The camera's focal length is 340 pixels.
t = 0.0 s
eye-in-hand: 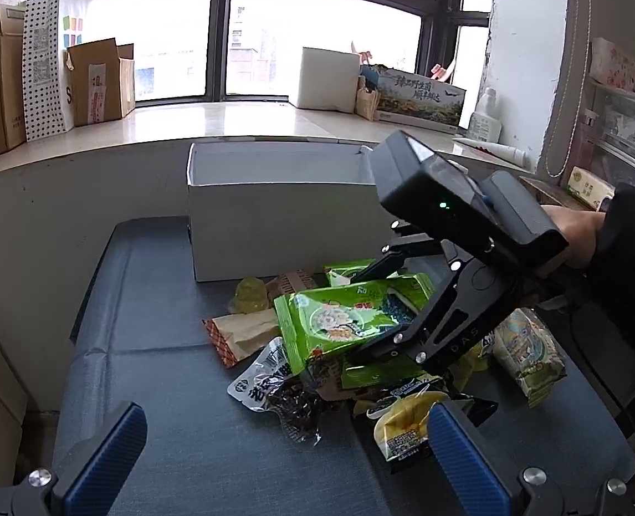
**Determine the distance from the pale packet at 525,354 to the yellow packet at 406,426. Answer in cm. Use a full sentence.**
The Euclidean distance from the pale packet at 525,354 to the yellow packet at 406,426 measures 16 centimeters.

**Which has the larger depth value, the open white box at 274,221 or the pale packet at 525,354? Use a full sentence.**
Looking at the open white box at 274,221 and the pale packet at 525,354, the one further back is the open white box.

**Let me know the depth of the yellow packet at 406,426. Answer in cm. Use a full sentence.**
The camera sees the yellow packet at 406,426 at a depth of 20 centimeters.

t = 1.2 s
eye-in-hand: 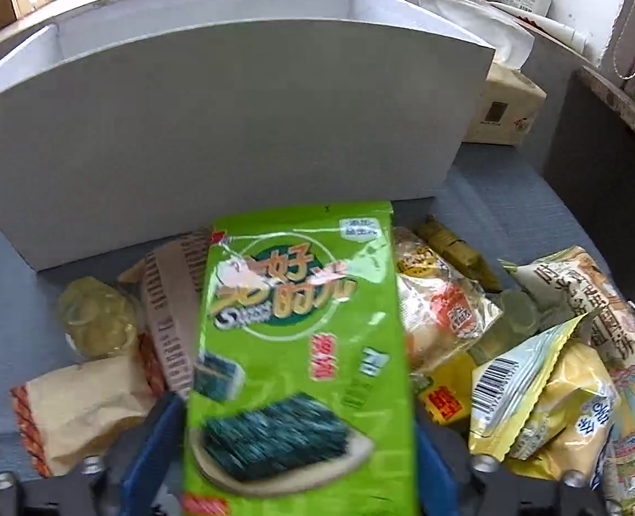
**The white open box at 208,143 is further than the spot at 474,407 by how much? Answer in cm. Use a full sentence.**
The distance from the camera to the white open box at 208,143 exceeds that to the spot at 474,407 by 4 centimeters.

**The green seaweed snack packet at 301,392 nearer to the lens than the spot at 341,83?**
yes

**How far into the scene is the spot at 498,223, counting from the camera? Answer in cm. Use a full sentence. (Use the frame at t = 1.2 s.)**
The z-distance from the camera to the spot at 498,223 is 23 centimeters.

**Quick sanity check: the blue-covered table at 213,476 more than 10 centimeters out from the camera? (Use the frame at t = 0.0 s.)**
yes

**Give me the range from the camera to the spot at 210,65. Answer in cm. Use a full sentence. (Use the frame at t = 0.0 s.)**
The depth of the spot at 210,65 is 88 centimeters.

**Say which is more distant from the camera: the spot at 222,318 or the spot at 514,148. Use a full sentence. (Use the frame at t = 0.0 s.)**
Between the spot at 514,148 and the spot at 222,318, the one that lies farther from the camera is the spot at 514,148.

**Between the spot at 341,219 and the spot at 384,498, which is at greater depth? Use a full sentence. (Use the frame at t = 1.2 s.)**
Of the spot at 341,219 and the spot at 384,498, the more remote from the camera is the spot at 341,219.

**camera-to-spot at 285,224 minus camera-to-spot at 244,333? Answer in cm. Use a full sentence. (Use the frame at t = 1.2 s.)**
The depth gap between the spot at 244,333 and the farther spot at 285,224 is 3 centimeters.

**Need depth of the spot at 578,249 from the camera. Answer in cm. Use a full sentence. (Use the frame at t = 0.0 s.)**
The depth of the spot at 578,249 is 17 centimeters.

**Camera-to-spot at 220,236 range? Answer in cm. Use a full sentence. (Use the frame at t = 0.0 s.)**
The range from the camera to the spot at 220,236 is 36 centimeters.

